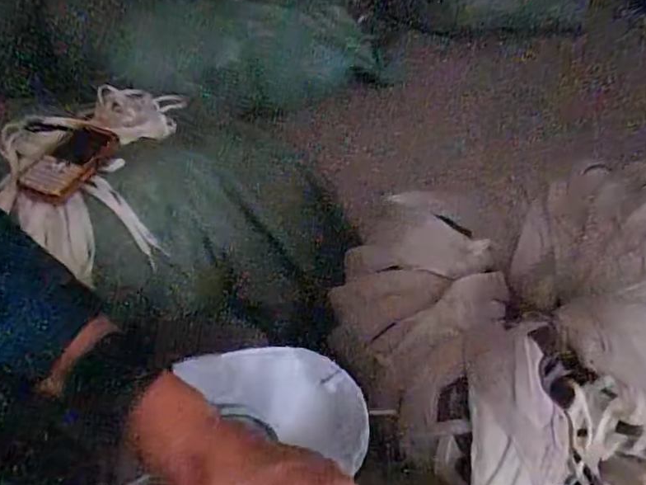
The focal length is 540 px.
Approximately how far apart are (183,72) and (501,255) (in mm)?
427

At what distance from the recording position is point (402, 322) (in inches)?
23.75

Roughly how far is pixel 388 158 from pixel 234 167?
18.6 centimetres

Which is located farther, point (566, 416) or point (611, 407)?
point (611, 407)

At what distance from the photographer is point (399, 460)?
487 mm

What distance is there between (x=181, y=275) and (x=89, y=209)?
0.429 ft

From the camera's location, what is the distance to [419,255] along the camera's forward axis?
27.18 inches

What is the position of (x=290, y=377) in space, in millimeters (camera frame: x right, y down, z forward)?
(-26, 104, 426)

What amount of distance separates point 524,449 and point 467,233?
271mm

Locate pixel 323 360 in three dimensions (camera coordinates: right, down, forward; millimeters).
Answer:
(0, 90, 422)

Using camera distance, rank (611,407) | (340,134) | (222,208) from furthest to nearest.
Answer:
(222,208)
(340,134)
(611,407)

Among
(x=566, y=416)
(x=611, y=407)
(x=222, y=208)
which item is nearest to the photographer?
(x=566, y=416)

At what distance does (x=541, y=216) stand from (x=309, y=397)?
1.246 feet

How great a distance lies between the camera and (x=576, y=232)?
2.173ft

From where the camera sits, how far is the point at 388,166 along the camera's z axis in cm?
62.1

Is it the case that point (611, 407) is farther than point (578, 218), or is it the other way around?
point (578, 218)

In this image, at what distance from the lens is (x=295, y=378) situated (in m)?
0.43

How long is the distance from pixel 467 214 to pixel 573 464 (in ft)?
0.90

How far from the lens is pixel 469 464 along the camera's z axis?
18.35 inches

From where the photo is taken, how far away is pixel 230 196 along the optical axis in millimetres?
674

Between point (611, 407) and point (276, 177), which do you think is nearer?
point (611, 407)

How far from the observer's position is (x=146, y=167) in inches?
25.26

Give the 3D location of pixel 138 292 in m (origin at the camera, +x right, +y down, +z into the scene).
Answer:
(-0.212, 0.057, 0.617)
